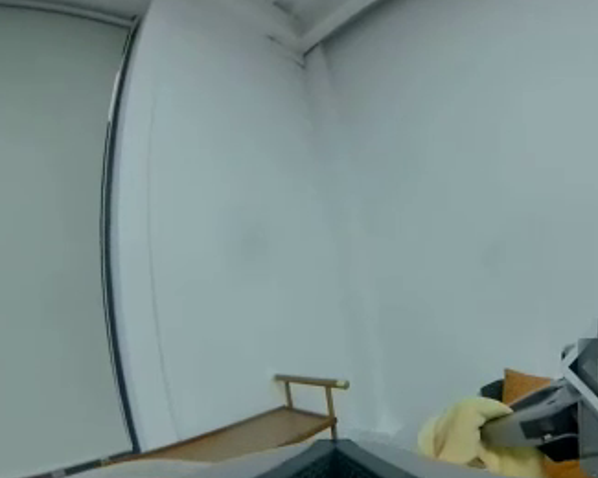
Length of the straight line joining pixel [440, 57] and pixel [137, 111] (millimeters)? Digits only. 1375
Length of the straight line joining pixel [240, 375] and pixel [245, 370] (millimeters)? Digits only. 30
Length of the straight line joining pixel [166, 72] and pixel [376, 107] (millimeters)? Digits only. 1037
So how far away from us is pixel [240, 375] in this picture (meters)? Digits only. 0.937
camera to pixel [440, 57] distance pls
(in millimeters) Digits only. 1211
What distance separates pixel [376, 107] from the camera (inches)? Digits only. 57.5
